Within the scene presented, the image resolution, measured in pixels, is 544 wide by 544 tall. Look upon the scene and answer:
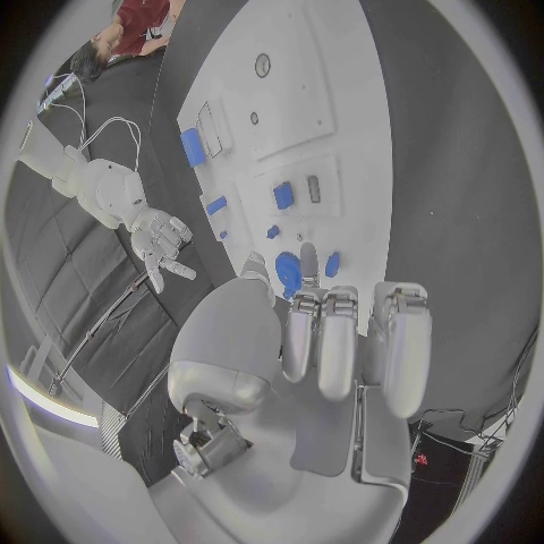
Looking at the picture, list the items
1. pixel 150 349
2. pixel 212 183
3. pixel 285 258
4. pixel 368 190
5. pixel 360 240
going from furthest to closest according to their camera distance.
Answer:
pixel 150 349 > pixel 212 183 > pixel 285 258 > pixel 360 240 > pixel 368 190

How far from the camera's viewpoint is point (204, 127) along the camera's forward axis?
190mm

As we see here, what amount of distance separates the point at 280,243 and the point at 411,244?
0.602 feet

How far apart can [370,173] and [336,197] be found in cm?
3.9

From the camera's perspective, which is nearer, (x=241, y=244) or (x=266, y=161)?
(x=266, y=161)

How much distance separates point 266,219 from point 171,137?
1.330 feet

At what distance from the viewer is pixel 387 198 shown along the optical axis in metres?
0.112

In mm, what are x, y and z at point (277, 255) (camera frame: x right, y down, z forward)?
(3, -24, 270)

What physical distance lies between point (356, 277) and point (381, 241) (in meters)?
0.054

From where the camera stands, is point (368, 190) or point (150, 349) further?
point (150, 349)

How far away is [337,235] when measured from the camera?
0.169m

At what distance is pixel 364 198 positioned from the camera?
127 mm

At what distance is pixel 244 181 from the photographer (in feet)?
0.745

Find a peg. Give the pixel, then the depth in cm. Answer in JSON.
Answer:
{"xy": [331, 264], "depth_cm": 17.4}

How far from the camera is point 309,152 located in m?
0.139

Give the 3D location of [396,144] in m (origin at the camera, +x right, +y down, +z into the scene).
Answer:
(0.101, -0.086, 0.088)

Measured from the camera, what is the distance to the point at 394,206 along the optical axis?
114mm

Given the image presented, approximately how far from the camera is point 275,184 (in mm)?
181
